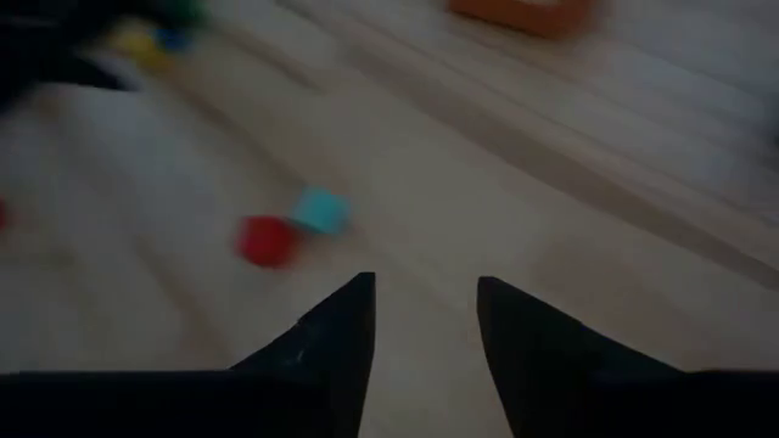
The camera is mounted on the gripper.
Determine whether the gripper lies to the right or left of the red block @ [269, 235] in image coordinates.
right

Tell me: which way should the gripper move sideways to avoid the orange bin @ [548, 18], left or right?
left

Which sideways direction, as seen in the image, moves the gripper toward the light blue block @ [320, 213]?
left

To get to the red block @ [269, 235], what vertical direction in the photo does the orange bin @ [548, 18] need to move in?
down

